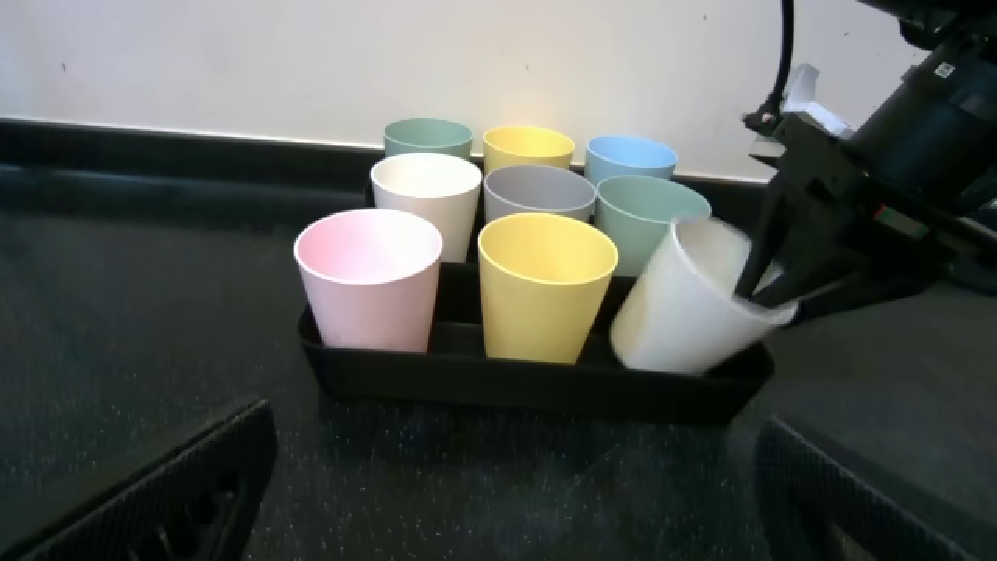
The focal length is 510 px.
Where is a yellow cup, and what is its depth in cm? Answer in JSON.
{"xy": [544, 289], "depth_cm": 25.1}
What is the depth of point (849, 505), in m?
0.064
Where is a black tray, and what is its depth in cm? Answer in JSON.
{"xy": [514, 382], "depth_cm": 27.8}
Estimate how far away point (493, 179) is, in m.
0.363
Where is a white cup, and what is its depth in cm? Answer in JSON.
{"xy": [695, 296], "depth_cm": 25.2}
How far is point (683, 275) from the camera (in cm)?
25.5
